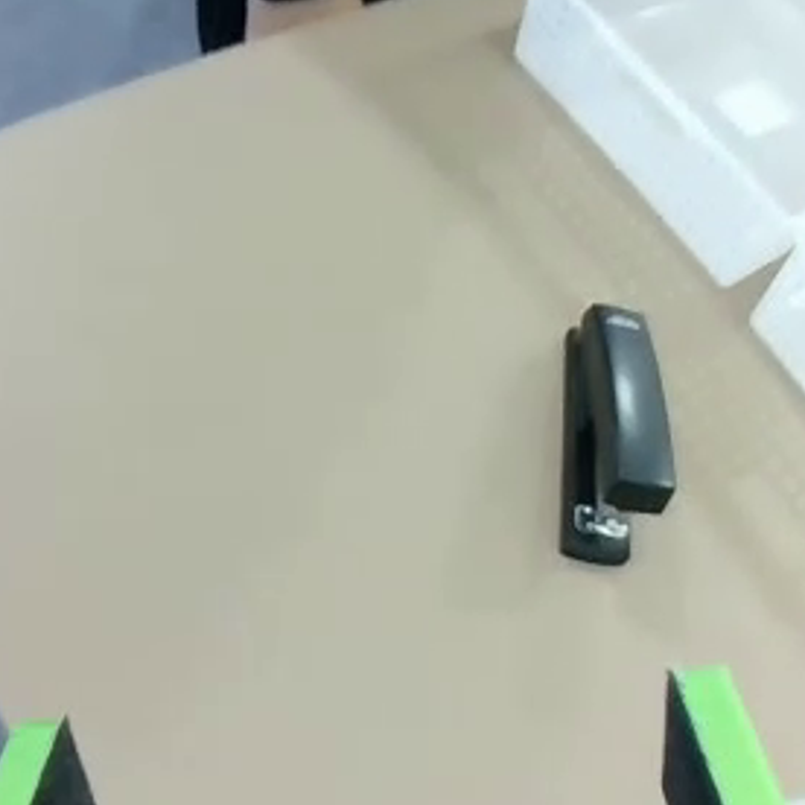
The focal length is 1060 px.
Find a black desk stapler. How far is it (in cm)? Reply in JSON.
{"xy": [616, 430], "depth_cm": 43.1}
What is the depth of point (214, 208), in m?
0.52
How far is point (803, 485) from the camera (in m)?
0.50
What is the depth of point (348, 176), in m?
0.54
